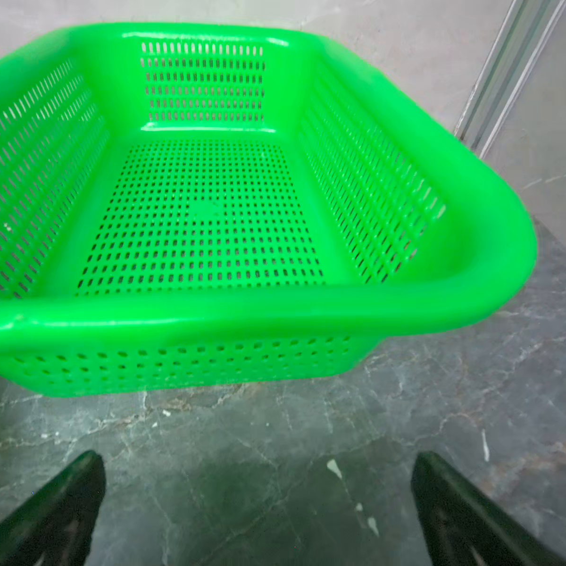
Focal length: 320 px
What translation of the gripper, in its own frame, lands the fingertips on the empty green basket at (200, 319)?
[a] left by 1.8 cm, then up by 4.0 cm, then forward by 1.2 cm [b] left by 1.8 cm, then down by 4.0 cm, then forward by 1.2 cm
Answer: a
